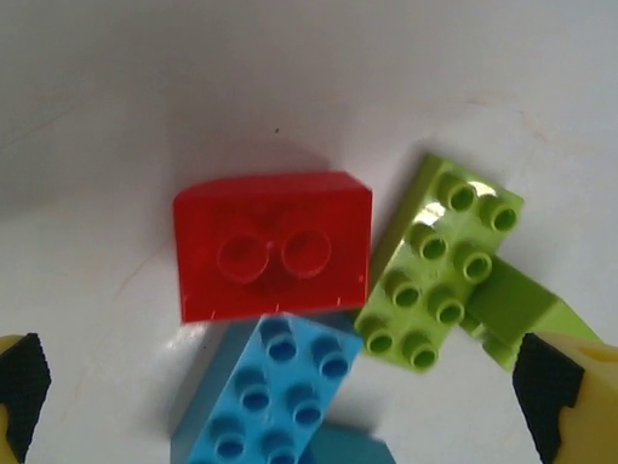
Query: Trimming the picture from its left side, which would disappear sooner: the lime green brick at (514,311) or the red brick at (272,245)?
Result: the red brick
Query: Suppose the lime green brick at (514,311) leans over sideways onto the blue brick at (287,376). Which side of the lime green brick at (514,311) should be propped, left or right, camera's view?
Result: left
